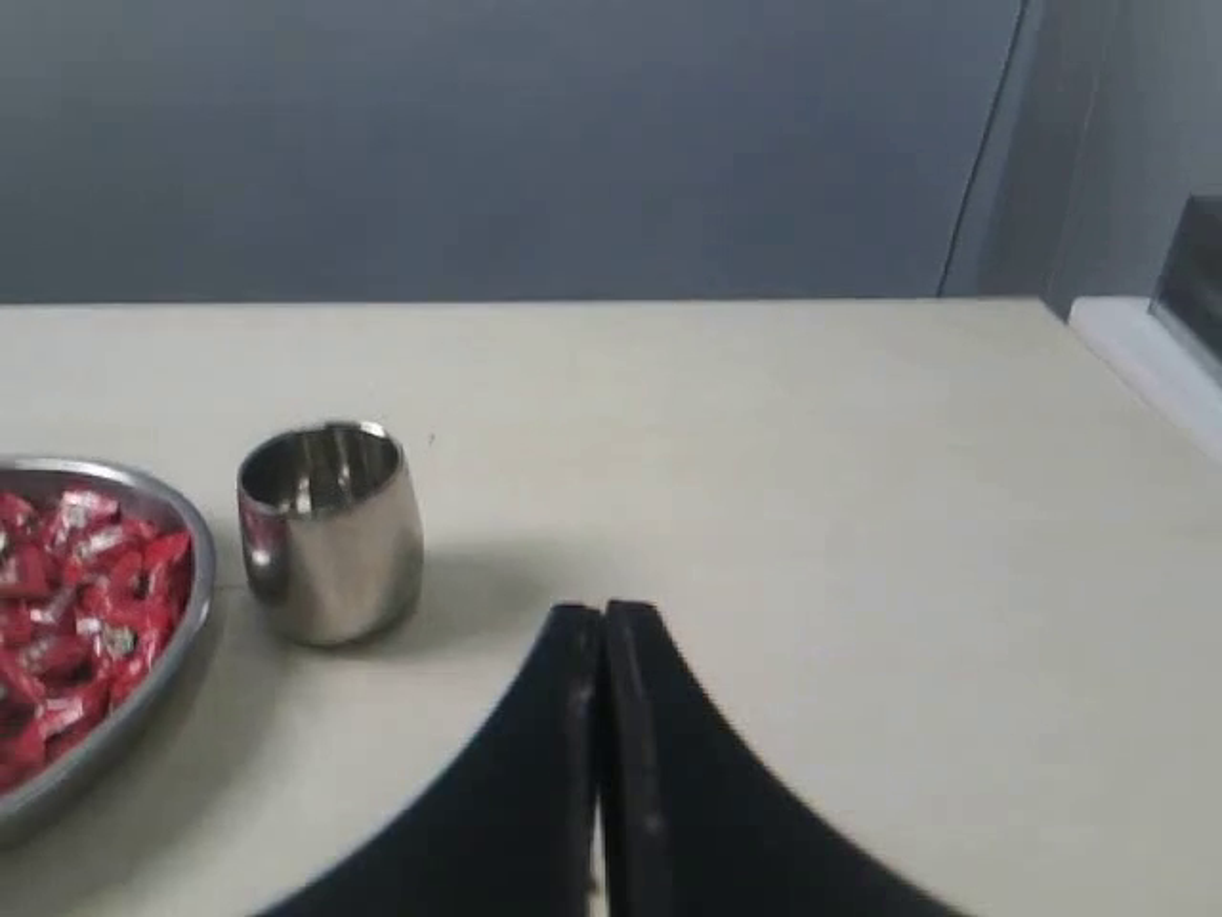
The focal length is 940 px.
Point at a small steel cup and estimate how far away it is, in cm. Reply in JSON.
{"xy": [333, 543], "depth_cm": 36.8}
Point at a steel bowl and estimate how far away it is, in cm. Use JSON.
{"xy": [31, 476], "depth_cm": 45.8}
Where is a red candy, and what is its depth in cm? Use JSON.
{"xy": [96, 581], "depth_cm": 40.5}
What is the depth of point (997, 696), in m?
0.398
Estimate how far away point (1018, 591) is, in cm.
45.1
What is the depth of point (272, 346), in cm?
63.3
